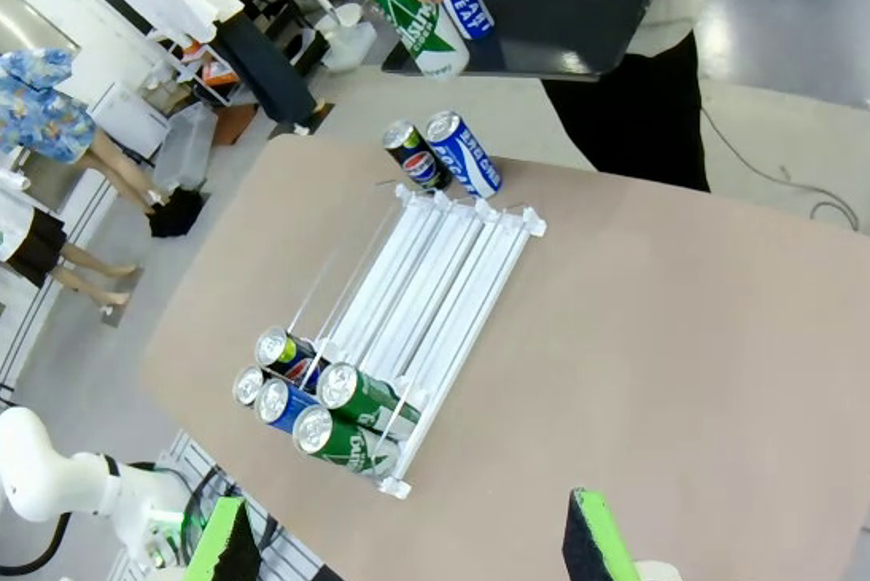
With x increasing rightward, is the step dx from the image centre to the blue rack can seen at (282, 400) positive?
no
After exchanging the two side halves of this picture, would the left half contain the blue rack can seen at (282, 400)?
no
